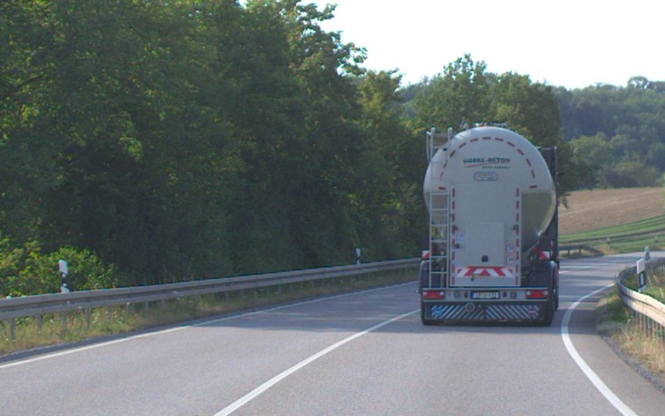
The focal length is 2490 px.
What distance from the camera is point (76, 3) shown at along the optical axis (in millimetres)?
55647

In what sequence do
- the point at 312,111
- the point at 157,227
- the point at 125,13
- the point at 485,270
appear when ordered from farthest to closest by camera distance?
1. the point at 312,111
2. the point at 157,227
3. the point at 125,13
4. the point at 485,270

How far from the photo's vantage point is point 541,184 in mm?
46181

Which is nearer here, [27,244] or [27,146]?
[27,146]

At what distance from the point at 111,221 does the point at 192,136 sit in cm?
437

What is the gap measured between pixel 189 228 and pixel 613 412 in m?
45.0

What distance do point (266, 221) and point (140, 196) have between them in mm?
13343

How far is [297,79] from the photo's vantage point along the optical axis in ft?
241

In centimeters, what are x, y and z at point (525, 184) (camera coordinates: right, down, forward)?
(360, -43, 4647)

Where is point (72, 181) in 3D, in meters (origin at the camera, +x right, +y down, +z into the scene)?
(-5.69, -0.59, 54.68)

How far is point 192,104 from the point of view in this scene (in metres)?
64.0

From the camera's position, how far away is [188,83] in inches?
2231

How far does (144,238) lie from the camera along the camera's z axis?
209 ft

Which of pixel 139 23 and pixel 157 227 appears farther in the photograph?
pixel 157 227

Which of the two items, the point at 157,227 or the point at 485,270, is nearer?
the point at 485,270

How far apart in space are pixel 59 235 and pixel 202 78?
8.91 m

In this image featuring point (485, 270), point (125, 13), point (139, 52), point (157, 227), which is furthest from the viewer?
point (157, 227)

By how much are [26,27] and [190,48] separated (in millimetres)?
4493

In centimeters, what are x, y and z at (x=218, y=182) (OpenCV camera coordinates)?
(-332, -73, 7284)

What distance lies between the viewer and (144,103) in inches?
2518

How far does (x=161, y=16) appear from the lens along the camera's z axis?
63.2 metres

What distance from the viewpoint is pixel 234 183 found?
7418cm

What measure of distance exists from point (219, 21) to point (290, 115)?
36.1 feet
